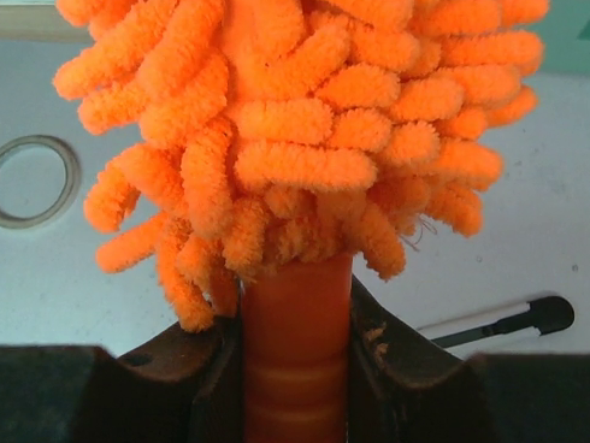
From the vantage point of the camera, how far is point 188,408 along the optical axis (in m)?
0.061

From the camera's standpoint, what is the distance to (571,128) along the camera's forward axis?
0.425 metres

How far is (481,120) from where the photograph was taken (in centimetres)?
9.3

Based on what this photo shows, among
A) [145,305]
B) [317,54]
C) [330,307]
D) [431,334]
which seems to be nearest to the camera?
[317,54]

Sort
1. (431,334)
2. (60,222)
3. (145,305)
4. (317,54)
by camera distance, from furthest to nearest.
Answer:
(60,222) → (145,305) → (431,334) → (317,54)

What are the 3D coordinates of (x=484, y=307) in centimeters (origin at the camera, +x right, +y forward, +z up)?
(15.3, 38.2, -7.0)

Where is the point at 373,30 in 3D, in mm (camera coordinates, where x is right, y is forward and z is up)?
(13, 80, 32)

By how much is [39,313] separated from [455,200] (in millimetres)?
406

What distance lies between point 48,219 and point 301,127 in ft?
1.356

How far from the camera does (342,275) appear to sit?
0.099 m

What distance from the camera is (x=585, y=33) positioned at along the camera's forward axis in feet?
1.333

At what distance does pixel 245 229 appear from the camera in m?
0.085

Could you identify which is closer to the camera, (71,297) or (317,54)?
(317,54)

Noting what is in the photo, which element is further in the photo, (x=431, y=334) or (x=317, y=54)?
(x=431, y=334)

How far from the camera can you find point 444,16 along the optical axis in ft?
0.277

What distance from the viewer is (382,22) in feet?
0.252

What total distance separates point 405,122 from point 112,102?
53 mm

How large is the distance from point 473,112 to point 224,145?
4.8cm

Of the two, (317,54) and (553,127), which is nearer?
(317,54)

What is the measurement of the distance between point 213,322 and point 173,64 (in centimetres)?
5.1

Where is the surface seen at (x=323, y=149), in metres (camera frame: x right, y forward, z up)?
(0.005, 0.082, 0.012)

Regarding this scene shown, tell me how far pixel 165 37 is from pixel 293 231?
1.57 inches

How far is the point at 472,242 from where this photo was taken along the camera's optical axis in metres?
0.399
